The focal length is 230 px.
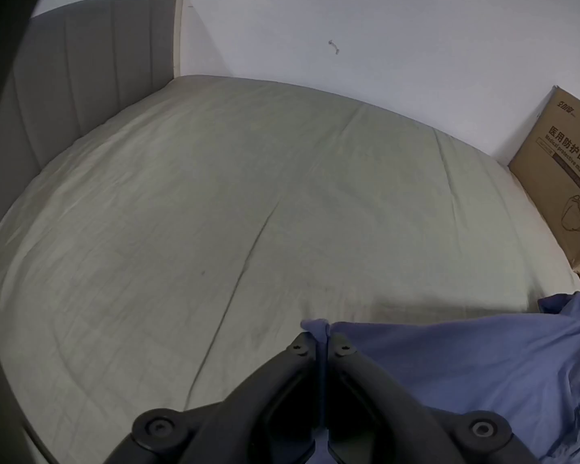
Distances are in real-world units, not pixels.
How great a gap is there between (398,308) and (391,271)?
0.050 metres

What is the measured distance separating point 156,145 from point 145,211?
0.180 m

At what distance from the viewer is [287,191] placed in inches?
12.87

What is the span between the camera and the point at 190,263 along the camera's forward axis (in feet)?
0.773

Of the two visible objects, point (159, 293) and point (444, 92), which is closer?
point (159, 293)

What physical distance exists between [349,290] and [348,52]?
781mm

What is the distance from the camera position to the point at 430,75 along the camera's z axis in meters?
0.580

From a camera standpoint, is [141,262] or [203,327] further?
[141,262]

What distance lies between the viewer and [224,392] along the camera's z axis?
0.161 metres

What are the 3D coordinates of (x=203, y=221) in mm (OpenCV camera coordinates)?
(-107, -13, 274)

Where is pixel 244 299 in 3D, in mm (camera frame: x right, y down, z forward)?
(-46, 66, 220)

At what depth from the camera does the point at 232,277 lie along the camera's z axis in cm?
23.3

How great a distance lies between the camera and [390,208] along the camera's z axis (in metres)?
0.336

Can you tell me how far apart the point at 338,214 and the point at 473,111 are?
83.7cm

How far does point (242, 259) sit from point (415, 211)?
0.283m

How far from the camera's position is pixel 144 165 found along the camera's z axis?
0.332 meters

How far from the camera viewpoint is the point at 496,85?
1.633 feet

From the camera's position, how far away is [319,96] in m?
0.661

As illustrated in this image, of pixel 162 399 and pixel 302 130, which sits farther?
pixel 302 130

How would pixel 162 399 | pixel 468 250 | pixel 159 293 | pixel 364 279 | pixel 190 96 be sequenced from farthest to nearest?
pixel 190 96, pixel 468 250, pixel 364 279, pixel 159 293, pixel 162 399

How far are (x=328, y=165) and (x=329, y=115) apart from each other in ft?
0.841

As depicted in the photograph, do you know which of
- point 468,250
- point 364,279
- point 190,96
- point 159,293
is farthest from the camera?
point 190,96

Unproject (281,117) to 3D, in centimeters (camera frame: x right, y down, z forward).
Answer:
(-2.6, -26.8, 49.7)
